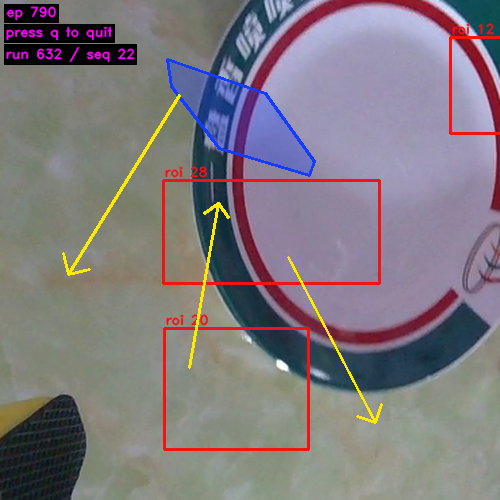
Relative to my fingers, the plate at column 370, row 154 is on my right.
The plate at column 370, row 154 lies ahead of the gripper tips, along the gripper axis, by 160 mm.
